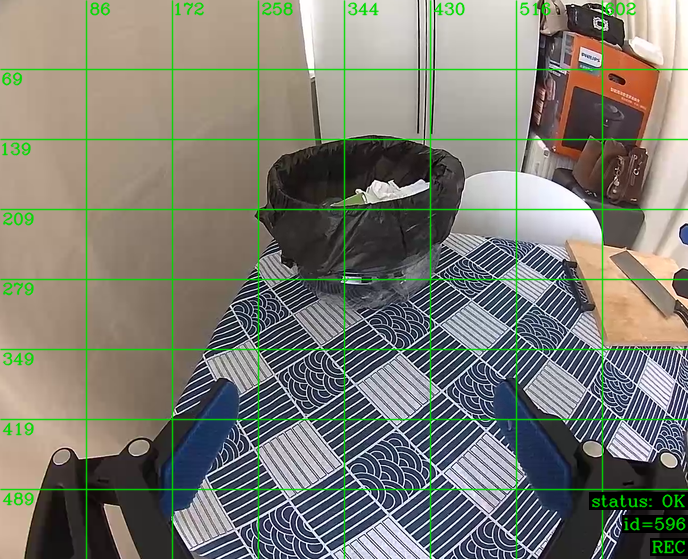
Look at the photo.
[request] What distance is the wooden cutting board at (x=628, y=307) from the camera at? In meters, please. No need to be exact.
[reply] 0.38
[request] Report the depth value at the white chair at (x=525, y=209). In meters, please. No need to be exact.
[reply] 0.63
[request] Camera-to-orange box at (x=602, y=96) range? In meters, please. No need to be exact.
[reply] 0.74
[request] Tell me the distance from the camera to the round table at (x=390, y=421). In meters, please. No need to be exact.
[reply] 0.34
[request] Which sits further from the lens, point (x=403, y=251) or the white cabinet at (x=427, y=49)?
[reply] white cabinet at (x=427, y=49)
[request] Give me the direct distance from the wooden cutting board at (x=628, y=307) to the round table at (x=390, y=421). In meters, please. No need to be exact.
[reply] 0.45
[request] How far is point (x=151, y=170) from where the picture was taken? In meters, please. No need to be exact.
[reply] 0.50
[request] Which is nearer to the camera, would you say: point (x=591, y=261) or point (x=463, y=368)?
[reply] point (x=463, y=368)
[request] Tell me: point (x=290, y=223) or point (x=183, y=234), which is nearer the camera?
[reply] point (x=290, y=223)
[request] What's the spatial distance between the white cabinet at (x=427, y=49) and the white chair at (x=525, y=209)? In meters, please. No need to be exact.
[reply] 0.92
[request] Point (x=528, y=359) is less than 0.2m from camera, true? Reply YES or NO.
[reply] NO
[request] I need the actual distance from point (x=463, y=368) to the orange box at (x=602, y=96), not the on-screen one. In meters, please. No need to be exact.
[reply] 1.20
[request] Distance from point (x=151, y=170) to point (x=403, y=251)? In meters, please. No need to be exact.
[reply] 0.49
